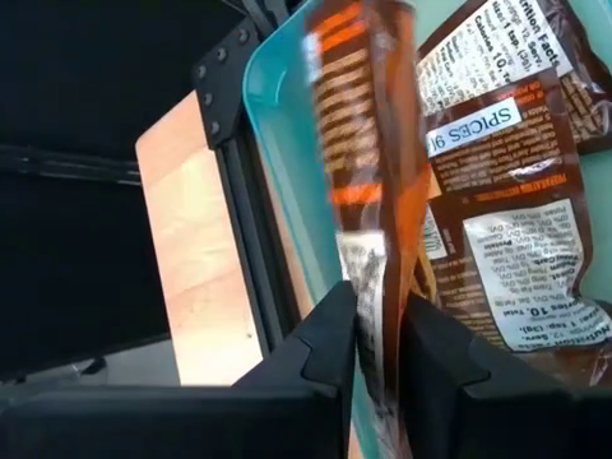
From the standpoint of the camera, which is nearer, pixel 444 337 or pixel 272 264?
pixel 444 337

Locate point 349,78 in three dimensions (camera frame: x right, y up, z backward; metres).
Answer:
(0.009, 0.029, -0.080)

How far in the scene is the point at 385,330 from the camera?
0.080m

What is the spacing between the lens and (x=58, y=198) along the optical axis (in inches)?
31.13

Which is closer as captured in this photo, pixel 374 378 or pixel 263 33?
pixel 374 378

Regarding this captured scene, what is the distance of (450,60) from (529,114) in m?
0.043

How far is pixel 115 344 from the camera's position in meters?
0.877

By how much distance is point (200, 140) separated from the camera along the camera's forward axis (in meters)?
0.303

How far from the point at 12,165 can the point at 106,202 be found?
172mm

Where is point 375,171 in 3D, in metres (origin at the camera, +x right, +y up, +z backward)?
(0.013, 0.011, -0.078)

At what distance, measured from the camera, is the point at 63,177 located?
0.792 meters

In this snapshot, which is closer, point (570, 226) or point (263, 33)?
point (570, 226)

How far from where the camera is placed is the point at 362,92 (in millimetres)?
78

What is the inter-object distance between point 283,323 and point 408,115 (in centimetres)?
16.7

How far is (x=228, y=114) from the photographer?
24.9cm

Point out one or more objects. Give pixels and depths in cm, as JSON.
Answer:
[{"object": "brown-orange printed spice packet", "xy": [365, 152], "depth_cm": 7.9}]

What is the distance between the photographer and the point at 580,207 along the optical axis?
0.448 ft

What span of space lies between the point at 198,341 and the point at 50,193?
643mm
